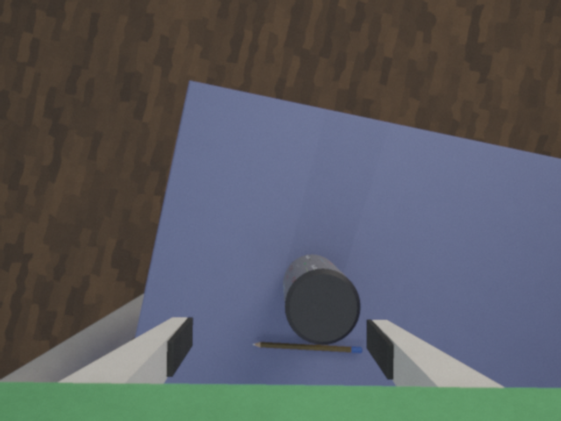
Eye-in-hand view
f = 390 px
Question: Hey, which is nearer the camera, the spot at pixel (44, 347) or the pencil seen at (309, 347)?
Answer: the pencil seen at (309, 347)

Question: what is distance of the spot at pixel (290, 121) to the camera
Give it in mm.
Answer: 457 millimetres

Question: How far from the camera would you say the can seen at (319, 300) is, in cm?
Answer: 33.4 centimetres

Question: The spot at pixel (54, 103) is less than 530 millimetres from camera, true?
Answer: nope

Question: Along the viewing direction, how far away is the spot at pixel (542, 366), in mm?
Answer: 457 millimetres

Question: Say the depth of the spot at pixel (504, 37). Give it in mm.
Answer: 1287 millimetres

